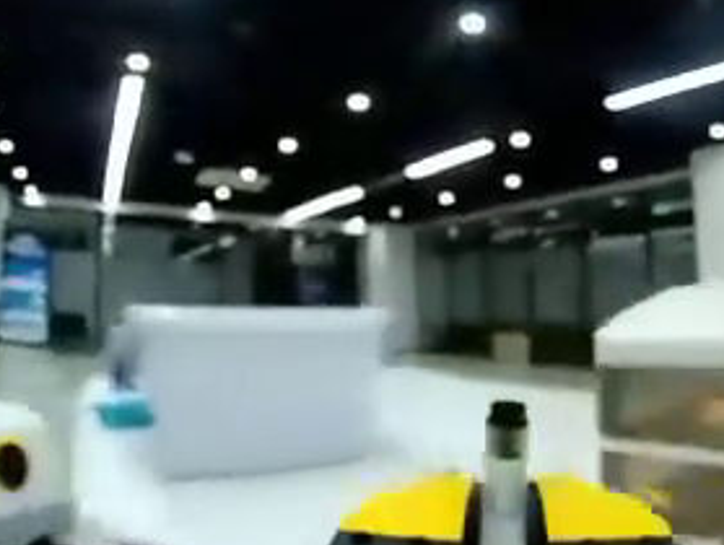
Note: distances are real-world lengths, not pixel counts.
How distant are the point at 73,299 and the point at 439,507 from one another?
7.000 meters

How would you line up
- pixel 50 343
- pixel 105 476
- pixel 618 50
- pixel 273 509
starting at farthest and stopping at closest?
pixel 50 343, pixel 618 50, pixel 105 476, pixel 273 509

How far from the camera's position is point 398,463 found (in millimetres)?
844

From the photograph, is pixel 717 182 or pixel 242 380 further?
pixel 717 182

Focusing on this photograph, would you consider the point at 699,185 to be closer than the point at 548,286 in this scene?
Yes

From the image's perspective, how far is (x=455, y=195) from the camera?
6450mm

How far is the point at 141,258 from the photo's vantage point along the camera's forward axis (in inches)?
258.28

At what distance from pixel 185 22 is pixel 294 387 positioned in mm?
3367

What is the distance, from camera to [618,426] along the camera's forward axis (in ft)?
1.195

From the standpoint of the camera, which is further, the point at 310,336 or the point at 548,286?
the point at 548,286

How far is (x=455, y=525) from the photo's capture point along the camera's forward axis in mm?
86

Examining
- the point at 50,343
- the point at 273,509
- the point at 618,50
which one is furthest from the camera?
the point at 50,343

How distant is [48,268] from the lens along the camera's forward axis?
5948mm

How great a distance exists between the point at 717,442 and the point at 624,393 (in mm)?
84

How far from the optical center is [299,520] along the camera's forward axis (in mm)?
605

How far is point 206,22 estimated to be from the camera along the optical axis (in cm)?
338.0

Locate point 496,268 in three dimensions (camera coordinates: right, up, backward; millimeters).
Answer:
(1599, 41, -6405)

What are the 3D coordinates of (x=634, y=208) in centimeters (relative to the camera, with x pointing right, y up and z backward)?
(283.9, 65.3, -523.0)

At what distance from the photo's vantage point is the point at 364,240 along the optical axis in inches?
282.73

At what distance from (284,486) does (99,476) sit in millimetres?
284

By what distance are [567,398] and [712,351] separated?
106.9 centimetres

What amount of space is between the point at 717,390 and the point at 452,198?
249.11 inches

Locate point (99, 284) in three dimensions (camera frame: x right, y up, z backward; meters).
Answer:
(-3.287, -0.205, -6.272)
